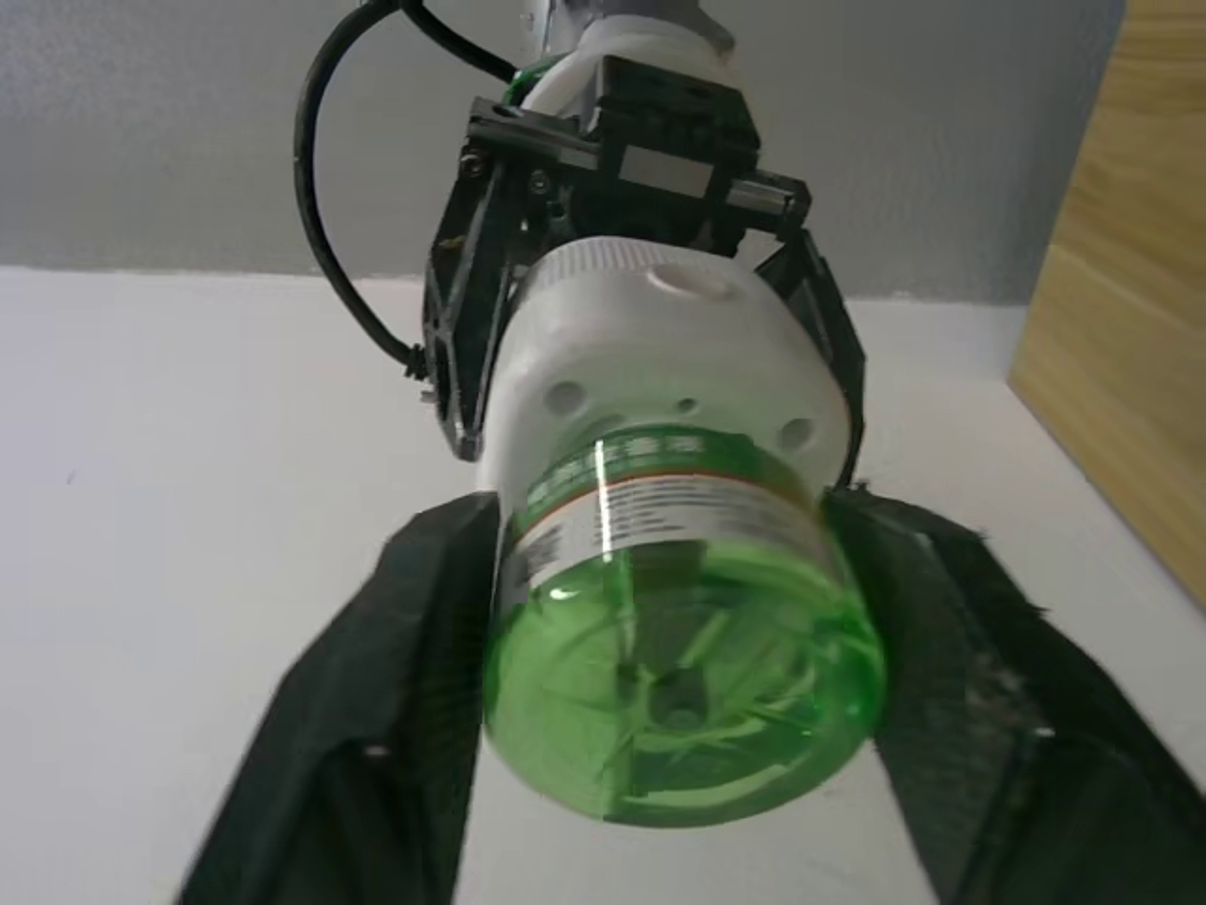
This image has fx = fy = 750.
Operator: Is the green liquid bottle small enough across to fit a 70 mm opening?
[a] Yes [b] No
Robot: a
